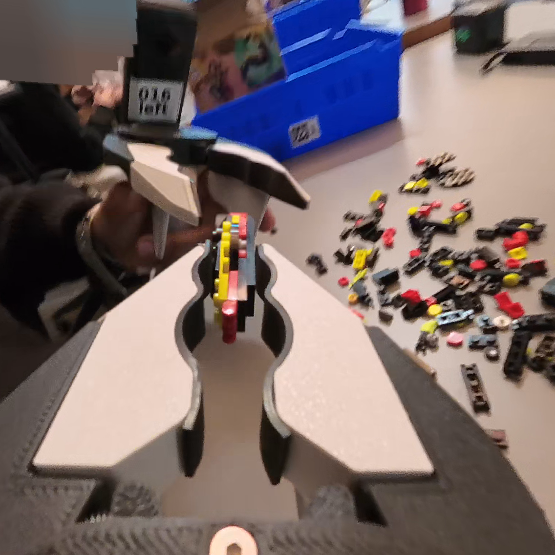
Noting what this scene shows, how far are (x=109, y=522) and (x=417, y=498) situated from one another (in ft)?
0.148

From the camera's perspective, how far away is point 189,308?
0.097 m

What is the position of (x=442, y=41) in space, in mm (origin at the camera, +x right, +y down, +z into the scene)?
(303, -444, 792)

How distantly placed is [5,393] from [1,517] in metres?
0.249

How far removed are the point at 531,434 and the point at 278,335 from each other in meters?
0.170

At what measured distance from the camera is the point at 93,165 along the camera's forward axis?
1061 mm

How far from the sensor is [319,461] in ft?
0.221

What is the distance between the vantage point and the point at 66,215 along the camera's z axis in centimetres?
34.1

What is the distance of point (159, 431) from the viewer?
66 mm

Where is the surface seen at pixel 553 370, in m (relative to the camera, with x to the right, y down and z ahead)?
(0.143, 0.050, 0.225)

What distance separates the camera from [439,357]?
25.2 centimetres

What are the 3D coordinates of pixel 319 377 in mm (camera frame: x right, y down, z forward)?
(8, 21, 81)

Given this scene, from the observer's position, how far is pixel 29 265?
34.7cm

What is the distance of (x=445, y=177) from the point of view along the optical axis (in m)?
0.404

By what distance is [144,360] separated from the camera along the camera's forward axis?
0.080 meters
